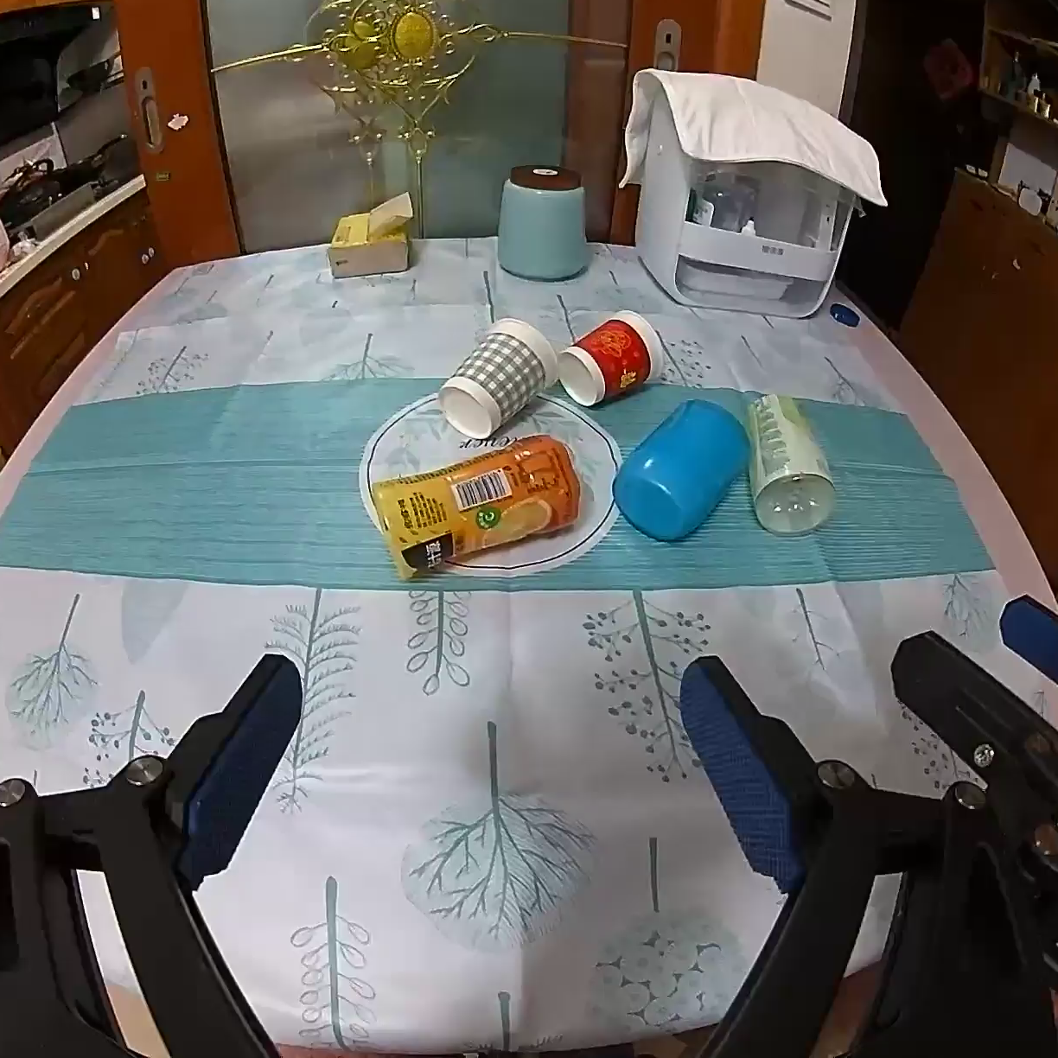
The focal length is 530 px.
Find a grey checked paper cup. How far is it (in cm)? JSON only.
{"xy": [513, 365], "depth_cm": 40.6}
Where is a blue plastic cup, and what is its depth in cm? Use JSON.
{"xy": [686, 462], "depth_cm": 34.3}
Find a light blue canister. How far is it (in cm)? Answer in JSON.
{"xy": [542, 244], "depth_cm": 58.8}
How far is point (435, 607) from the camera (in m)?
0.334
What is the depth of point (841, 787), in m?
0.063
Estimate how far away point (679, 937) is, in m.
0.202
